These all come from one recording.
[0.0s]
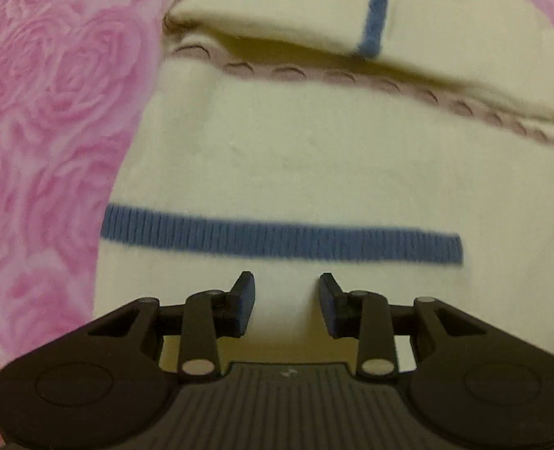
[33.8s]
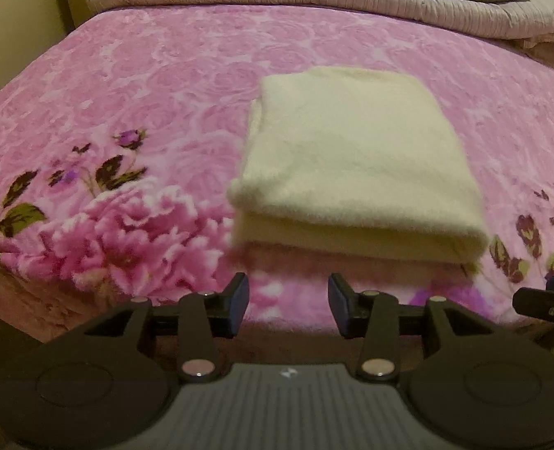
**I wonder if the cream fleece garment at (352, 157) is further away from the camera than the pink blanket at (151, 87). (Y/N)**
N.

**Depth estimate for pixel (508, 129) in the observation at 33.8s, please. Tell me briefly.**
Close to 39.8 cm.

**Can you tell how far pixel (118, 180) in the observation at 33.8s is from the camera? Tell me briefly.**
Estimated at 30.4 cm.

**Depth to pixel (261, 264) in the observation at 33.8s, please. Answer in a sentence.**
It's 25.5 cm away.

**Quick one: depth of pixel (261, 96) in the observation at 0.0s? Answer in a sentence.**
It's about 18.7 cm away.

